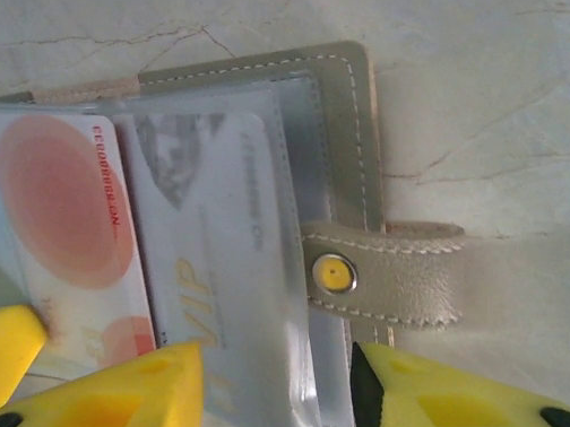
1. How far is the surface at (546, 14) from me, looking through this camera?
8.4 centimetres
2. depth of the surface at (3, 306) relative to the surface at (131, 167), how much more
4.7 centimetres
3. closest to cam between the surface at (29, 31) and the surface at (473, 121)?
the surface at (473, 121)
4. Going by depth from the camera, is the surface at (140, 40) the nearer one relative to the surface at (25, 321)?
yes
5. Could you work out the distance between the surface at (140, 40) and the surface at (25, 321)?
10.1 centimetres
